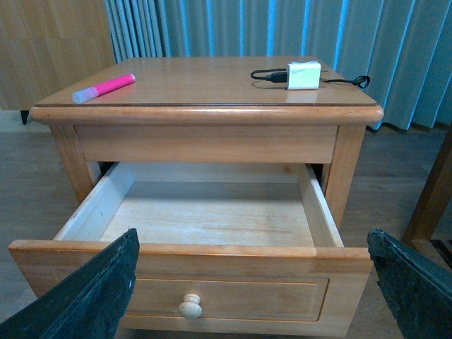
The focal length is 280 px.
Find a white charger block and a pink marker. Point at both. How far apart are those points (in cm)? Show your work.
White charger block: at (304, 74), depth: about 41.4 cm
Pink marker: at (97, 90), depth: about 41.0 cm
Difference in the image plane: about 30.4 cm
Depth difference = 41.4 - 41.0 = 0.4 cm
Total distance = sqrt(difference in the image plane^2 + depth difference^2) = sqrt(30.4^2 + 0.4^2) = 30.4 cm
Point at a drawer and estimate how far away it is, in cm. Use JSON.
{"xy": [242, 236], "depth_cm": 44.4}
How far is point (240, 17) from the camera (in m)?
1.317
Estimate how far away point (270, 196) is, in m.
0.527
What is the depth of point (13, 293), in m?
0.711
